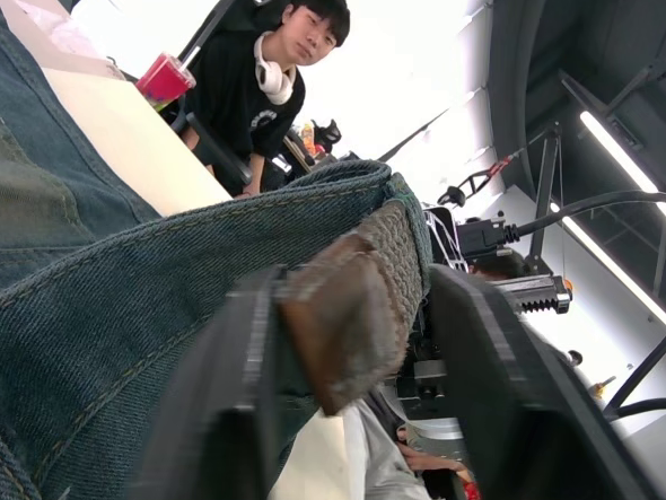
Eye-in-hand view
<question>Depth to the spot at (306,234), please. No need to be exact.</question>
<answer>Around 12 centimetres</answer>
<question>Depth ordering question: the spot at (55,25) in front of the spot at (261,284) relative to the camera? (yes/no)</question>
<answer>No</answer>
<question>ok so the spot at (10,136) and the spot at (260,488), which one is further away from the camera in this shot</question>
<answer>The spot at (10,136)</answer>
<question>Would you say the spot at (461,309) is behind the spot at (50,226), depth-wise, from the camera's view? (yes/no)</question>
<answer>No</answer>
